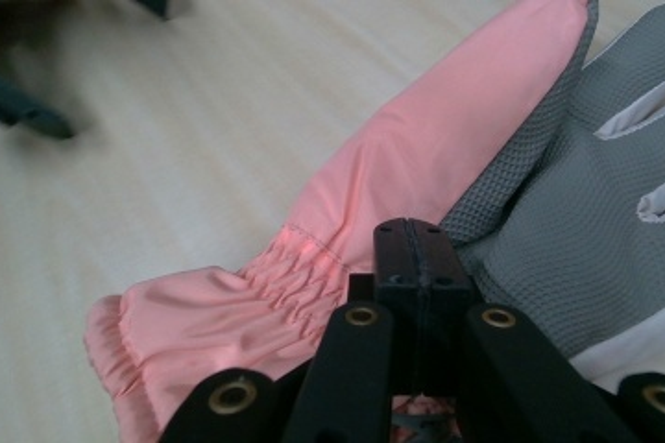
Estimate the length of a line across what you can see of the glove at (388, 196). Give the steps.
Physical size ≈ 16.0 cm
Endpoints: (111, 396), (562, 71)
Apparent size = sqrt((562 - 111)^2 + (396 - 71)^2) = 556 px
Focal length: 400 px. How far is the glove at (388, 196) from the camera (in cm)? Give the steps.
Distance from the camera = focal length * physical size / apparent size = 400 * 16.0 / 556 = 11.5 cm
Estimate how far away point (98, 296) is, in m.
0.156
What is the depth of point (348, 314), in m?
0.072
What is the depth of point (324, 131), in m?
0.169
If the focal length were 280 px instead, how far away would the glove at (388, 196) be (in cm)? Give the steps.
Distance from the camera = focal length * physical size / apparent size = 280 * 16.0 / 556 = 8.1 cm
